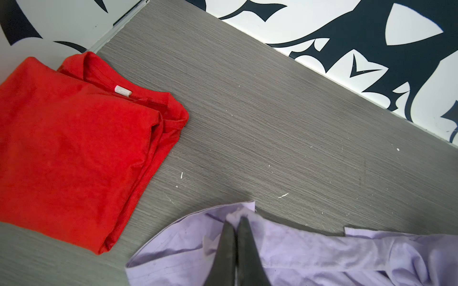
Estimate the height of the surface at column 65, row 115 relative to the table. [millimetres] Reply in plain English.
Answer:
The surface at column 65, row 115 is 33 millimeters above the table.
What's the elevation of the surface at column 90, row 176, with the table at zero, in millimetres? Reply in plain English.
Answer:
The surface at column 90, row 176 is 23 millimeters above the table.
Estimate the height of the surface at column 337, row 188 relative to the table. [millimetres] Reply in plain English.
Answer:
Measured up from the table, the surface at column 337, row 188 is at 0 millimeters.
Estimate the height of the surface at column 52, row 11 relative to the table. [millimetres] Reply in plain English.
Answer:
The surface at column 52, row 11 is 31 millimeters above the table.
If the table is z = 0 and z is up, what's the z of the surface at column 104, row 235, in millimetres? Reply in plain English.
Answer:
Relative to the table, the height of the surface at column 104, row 235 is 25 millimeters.
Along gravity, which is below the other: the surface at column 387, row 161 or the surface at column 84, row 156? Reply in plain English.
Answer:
Of the surface at column 387, row 161 and the surface at column 84, row 156, the surface at column 387, row 161 is lower.
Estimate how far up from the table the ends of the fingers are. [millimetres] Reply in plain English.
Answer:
To bring its tips level with the table, the hand must descend 181 millimeters.
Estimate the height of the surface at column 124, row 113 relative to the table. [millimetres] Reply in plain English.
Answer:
Relative to the table, the height of the surface at column 124, row 113 is 41 millimeters.
